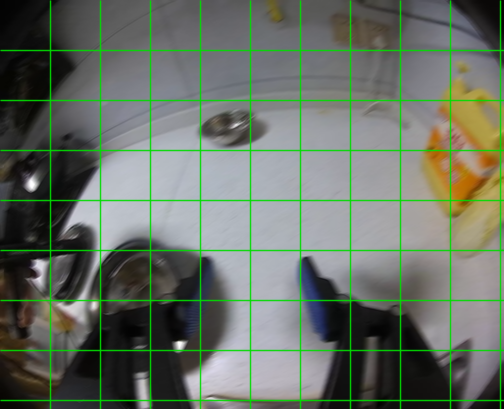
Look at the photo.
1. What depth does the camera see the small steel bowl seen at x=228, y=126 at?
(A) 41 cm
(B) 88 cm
A
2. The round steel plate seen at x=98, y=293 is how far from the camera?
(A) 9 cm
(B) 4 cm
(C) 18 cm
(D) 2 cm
C
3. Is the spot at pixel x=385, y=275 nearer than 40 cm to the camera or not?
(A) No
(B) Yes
B
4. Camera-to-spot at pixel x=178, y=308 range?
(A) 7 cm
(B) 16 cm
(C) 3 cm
A
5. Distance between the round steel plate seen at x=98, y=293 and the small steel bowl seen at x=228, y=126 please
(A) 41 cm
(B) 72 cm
A
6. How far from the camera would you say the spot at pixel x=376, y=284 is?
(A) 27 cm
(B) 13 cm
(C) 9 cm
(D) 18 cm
D
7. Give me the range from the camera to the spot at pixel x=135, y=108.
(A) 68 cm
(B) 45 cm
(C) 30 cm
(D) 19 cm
B
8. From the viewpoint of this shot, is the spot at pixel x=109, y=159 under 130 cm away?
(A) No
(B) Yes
B
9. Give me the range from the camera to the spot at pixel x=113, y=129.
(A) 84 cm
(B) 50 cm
B
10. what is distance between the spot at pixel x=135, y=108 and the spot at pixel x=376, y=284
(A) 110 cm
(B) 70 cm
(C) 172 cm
B
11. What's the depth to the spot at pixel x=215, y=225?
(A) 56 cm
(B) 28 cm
B
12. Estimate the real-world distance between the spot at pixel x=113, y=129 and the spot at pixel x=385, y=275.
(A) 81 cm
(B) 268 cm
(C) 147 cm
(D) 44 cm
A
